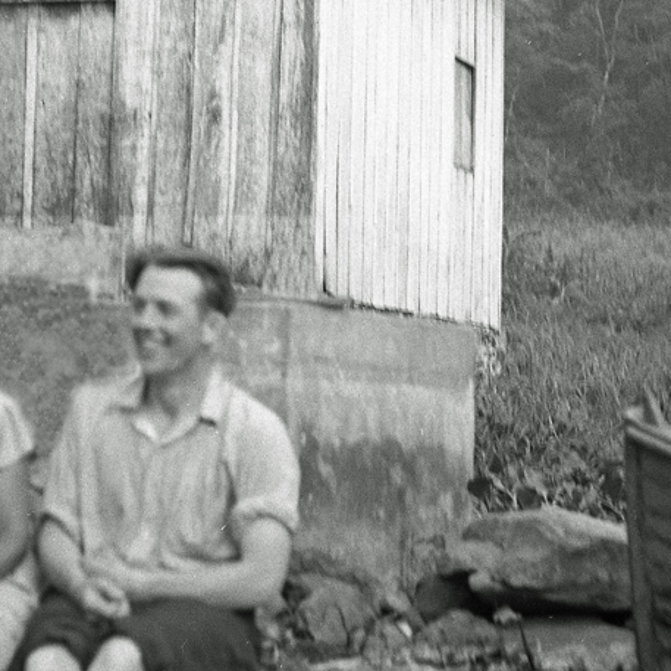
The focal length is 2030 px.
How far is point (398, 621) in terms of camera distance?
10368 mm

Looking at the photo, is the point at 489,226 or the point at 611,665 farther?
the point at 489,226

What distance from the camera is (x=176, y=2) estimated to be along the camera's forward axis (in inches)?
497

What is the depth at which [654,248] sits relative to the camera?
2867 cm

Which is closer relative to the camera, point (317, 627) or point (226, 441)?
point (226, 441)

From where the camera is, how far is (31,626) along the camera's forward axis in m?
5.76

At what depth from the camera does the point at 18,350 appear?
34.6ft

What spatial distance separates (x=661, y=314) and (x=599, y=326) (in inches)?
99.0

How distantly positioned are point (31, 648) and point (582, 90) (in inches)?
1511

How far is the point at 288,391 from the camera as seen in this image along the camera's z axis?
1011 centimetres

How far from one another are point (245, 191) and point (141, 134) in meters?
0.81

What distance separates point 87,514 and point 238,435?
51cm

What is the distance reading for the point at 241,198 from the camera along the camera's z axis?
12.3m

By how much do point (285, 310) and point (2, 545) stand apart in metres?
4.45

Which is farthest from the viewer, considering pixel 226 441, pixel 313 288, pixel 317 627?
pixel 313 288

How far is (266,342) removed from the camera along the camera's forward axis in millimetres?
10150

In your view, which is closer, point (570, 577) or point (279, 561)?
point (279, 561)

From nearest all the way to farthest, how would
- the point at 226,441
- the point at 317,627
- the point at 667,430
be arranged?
1. the point at 226,441
2. the point at 667,430
3. the point at 317,627

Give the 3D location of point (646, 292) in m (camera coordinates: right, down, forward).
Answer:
(3.62, -0.50, 23.85)

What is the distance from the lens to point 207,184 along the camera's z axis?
12.4 meters

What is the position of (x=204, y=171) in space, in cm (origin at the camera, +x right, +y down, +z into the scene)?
(-80, -101, 1244)

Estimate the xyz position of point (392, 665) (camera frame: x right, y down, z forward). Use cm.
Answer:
(26, 153, 949)

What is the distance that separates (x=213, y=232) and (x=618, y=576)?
3.46 meters
